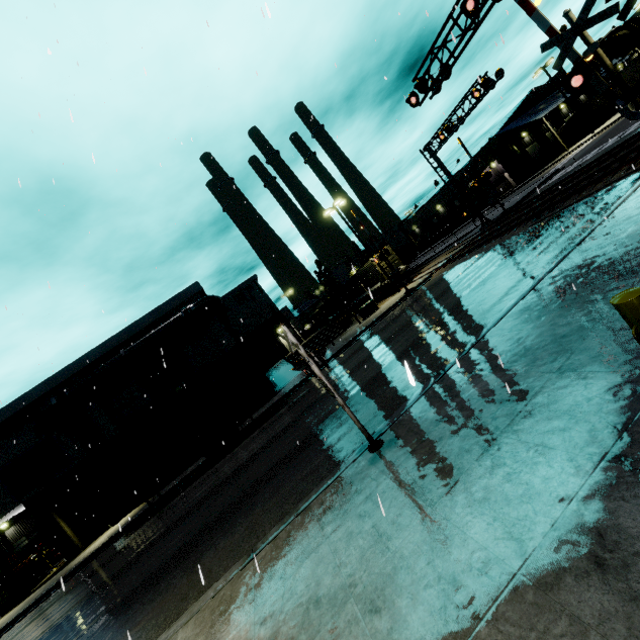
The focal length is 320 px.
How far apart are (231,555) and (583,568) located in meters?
6.71

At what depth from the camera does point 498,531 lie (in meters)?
2.95

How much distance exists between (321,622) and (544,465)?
283 centimetres

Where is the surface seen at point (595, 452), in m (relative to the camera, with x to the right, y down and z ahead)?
(2.54, 1.23, 2.99)

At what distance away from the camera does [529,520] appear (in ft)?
9.36

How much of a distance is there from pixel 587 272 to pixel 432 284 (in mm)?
15390

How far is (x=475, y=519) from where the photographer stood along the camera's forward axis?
127 inches

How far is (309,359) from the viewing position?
6.00 metres

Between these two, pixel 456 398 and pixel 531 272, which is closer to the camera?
pixel 456 398

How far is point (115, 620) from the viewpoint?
7.99 m

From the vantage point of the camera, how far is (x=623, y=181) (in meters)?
11.7

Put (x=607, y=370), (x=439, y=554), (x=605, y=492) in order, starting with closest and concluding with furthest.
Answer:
(x=605, y=492)
(x=439, y=554)
(x=607, y=370)

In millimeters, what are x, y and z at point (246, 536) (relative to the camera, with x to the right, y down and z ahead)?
(-1638, 4795, 7139)

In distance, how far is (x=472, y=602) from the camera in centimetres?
258

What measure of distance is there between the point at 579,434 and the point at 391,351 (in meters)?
9.70

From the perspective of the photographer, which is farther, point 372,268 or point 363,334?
point 372,268

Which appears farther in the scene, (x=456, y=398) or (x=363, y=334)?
(x=363, y=334)

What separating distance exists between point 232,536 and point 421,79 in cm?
1863

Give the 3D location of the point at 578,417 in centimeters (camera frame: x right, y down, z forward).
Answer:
(277, 105, 347)

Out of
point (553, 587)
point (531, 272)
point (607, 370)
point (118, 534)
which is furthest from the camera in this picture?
point (118, 534)

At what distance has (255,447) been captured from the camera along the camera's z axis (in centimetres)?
1460

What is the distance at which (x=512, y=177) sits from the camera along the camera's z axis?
48818 millimetres

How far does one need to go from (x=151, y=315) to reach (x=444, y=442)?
23.9 m
